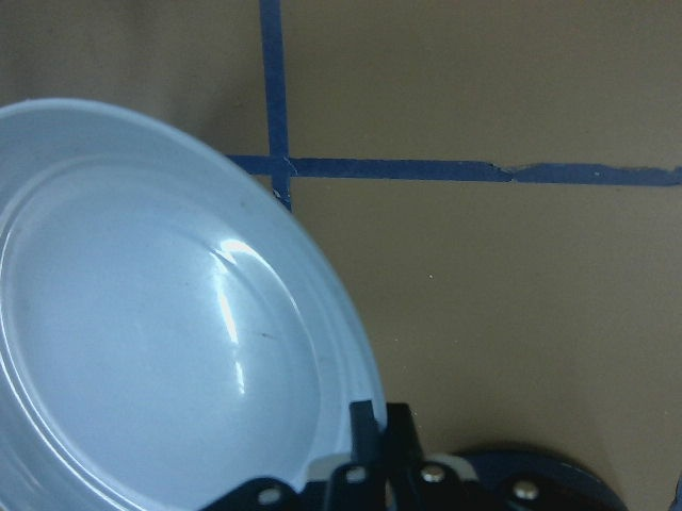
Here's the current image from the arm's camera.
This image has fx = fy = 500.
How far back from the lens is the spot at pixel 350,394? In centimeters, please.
It's roughly 16.6 cm from the lens.
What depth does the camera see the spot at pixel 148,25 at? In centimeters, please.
Maybe 23.8 cm.
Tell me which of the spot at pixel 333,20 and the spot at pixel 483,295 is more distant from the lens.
The spot at pixel 483,295 lies farther out.
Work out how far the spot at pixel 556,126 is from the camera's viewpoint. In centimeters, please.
I'd estimate 22.7 cm.
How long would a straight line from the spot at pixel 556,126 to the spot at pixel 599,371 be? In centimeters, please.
I get 13.6 cm.
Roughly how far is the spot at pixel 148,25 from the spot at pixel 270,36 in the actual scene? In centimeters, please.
Around 6.0 cm.
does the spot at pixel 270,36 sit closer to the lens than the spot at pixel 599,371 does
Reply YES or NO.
YES
